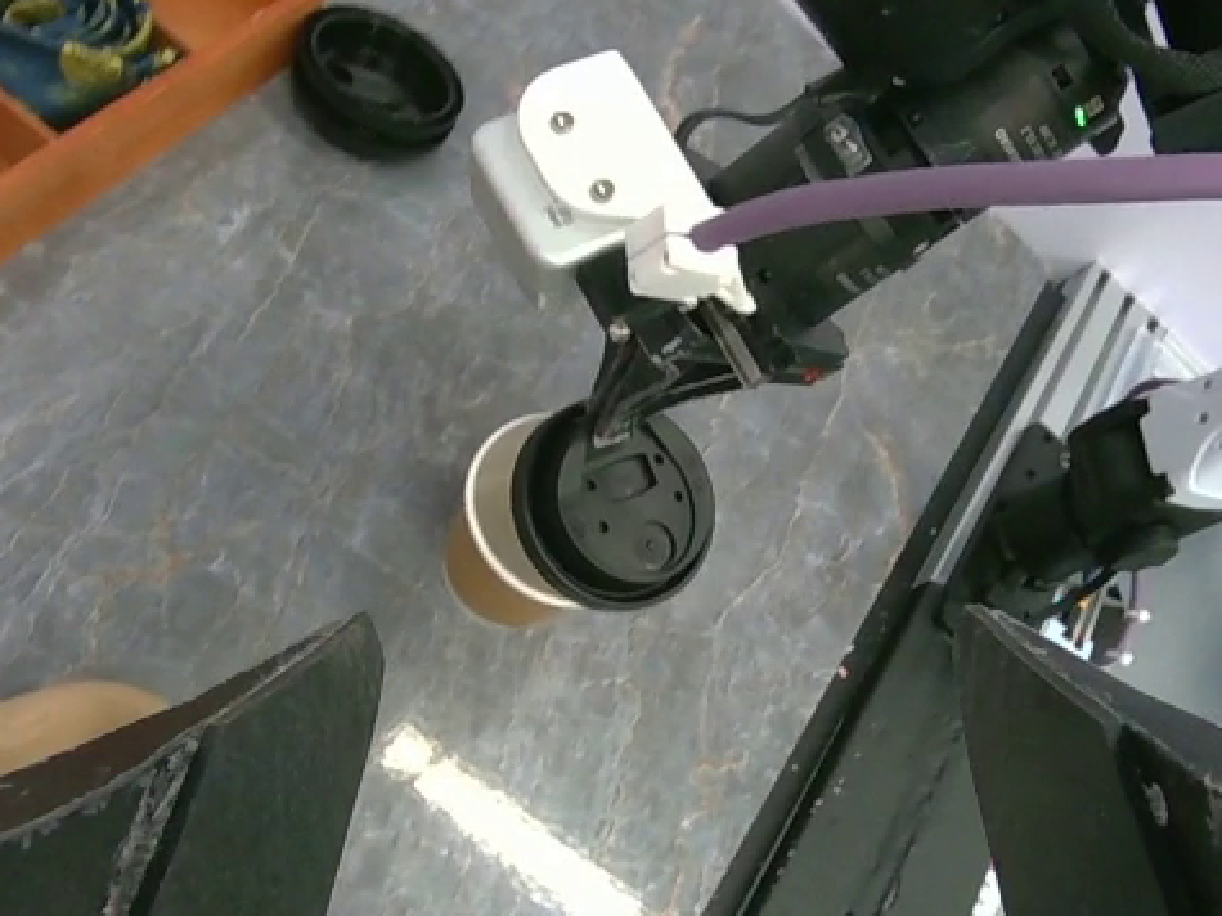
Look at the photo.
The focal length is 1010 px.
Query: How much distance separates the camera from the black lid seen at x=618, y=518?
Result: 15.6 inches.
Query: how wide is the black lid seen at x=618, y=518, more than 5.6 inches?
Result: No.
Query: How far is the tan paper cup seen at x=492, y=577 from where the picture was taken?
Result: 17.3 inches.
